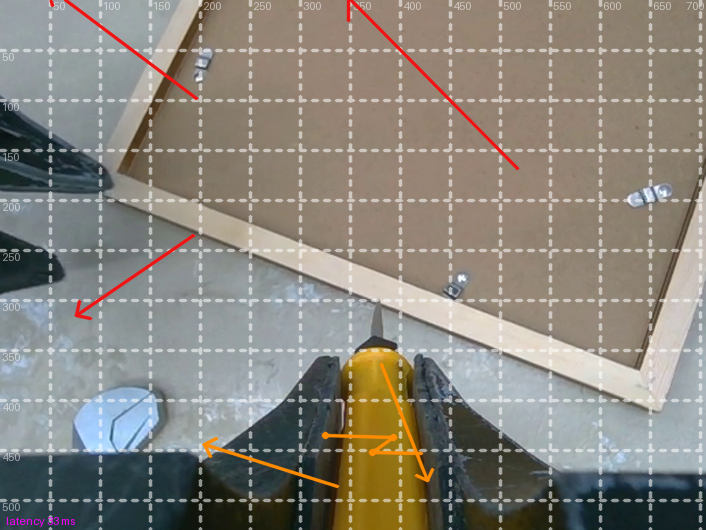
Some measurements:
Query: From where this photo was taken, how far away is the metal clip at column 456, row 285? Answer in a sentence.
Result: The depth of the metal clip at column 456, row 285 is 0.310 m.
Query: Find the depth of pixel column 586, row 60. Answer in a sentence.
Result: The distance from the camera to pixel column 586, row 60 comes out to 0.320 m.
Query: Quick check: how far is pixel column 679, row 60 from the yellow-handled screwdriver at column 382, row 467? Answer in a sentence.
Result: The vector from pixel column 679, row 60 to the yellow-handled screwdriver at column 382, row 467 has a length of 0.306 m.
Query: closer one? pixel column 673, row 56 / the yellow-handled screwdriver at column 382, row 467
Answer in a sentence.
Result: Comparing pixel column 673, row 56 and the yellow-handled screwdriver at column 382, row 467, the smaller distance from the camera belongs to the yellow-handled screwdriver at column 382, row 467.
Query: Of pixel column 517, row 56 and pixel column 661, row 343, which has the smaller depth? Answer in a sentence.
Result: Between pixel column 517, row 56 and pixel column 661, row 343, the one more in the foreground is pixel column 661, row 343.
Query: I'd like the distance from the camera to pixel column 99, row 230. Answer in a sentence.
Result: Seen from the camera, pixel column 99, row 230 lies at a depth of 0.373 m.
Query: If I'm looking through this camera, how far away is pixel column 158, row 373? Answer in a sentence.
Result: The camera is separated from pixel column 158, row 373 by 0.343 m.
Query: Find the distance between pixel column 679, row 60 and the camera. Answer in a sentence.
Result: Pixel column 679, row 60 appears at a camera distance of 0.310 m.
